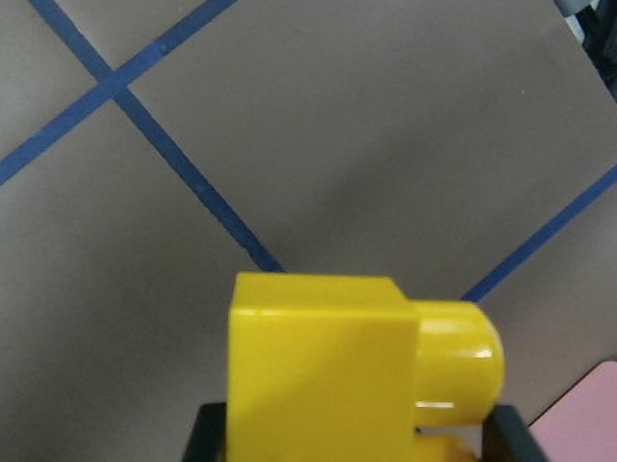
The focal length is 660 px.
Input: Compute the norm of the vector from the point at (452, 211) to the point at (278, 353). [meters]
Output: Just about 0.300 meters.
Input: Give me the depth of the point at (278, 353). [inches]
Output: The depth is 5.1 inches.
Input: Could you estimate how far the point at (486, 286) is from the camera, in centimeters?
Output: Close to 42.5 centimeters.
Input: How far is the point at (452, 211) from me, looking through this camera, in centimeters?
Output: Approximately 41.1 centimeters.
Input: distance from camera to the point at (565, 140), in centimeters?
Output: Approximately 42.0 centimeters.
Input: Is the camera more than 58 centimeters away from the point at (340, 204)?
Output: No.
